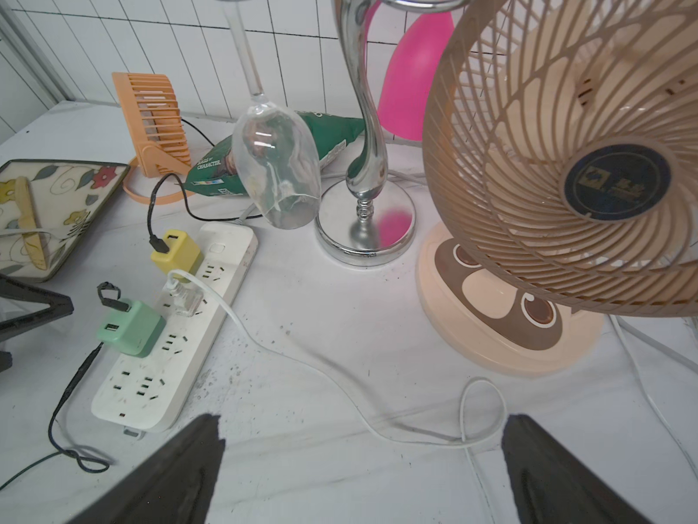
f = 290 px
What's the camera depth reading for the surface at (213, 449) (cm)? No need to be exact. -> Maybe 9 cm.
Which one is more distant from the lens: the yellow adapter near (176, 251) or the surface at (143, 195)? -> The surface at (143, 195), it's more distant.
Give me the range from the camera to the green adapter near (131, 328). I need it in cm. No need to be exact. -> Roughly 29 cm.
